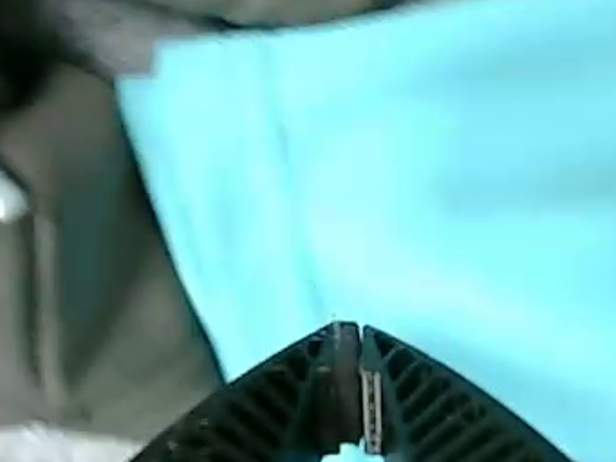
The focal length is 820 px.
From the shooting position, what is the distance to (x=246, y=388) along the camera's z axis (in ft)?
0.37

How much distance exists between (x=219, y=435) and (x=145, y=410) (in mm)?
68

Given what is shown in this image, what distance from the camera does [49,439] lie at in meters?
0.18

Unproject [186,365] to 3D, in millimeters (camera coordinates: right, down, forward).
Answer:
(-24, 27, 166)

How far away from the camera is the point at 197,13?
145 millimetres

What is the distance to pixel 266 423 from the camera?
106 millimetres

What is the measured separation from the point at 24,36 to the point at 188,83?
30 millimetres

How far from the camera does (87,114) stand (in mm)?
148

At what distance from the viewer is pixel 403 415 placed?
10.6cm

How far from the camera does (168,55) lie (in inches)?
5.71

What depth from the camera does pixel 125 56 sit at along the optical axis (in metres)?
0.15

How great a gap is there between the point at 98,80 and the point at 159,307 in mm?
44

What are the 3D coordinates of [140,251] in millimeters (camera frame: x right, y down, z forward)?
(-31, 4, 157)

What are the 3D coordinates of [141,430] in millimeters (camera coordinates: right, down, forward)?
(-33, 40, 170)

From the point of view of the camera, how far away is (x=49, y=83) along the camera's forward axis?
14.8cm
